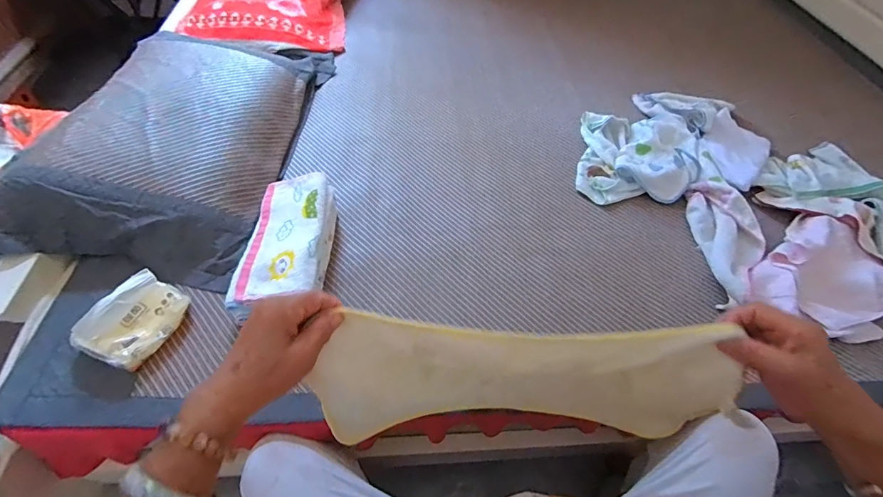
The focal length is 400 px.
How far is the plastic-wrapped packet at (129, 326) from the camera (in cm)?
57.9
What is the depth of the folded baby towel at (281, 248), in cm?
67.5
